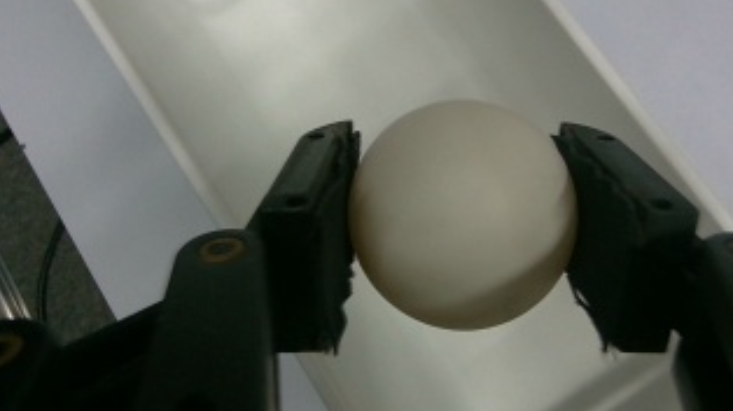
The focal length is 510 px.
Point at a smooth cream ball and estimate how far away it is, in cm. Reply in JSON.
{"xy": [461, 192], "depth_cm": 8.4}
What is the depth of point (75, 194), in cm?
22.4
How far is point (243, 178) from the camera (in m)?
0.211
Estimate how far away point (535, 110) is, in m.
0.207
